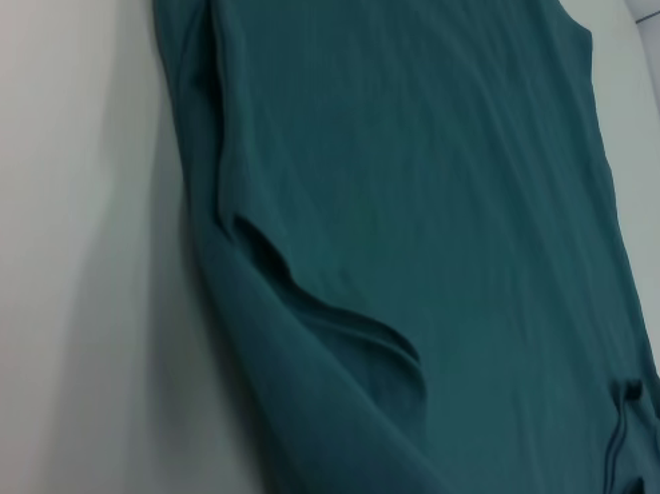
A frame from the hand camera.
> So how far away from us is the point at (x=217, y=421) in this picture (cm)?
21.4cm.
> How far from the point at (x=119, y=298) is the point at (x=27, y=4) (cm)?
7.6cm.
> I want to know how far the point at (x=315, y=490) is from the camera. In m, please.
0.226m.
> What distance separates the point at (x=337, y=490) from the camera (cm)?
22.3cm.
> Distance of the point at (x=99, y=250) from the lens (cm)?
19.8cm.
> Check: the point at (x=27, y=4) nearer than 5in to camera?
No.
